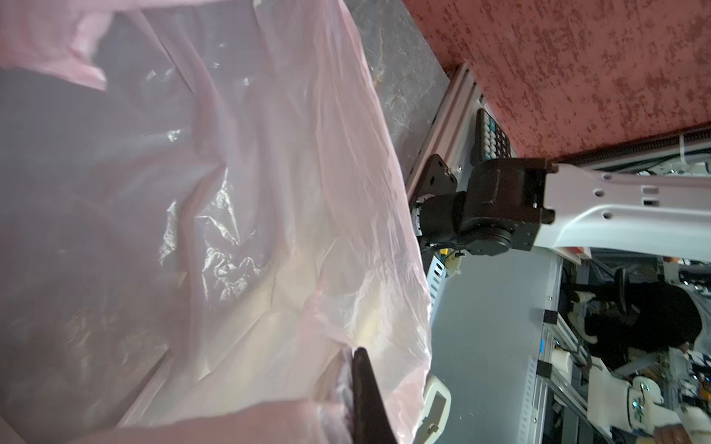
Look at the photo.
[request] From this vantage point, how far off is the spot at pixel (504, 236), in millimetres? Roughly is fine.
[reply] roughly 231 mm
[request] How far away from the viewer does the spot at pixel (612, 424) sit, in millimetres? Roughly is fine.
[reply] roughly 628 mm
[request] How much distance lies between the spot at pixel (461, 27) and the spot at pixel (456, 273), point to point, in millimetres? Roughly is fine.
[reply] roughly 395 mm
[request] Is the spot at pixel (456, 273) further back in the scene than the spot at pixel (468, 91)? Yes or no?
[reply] no
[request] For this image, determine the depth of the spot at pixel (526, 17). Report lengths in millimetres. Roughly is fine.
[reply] roughly 383 mm
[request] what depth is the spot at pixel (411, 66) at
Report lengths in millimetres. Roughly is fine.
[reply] roughly 383 mm
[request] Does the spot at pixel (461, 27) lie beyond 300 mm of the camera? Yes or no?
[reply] yes
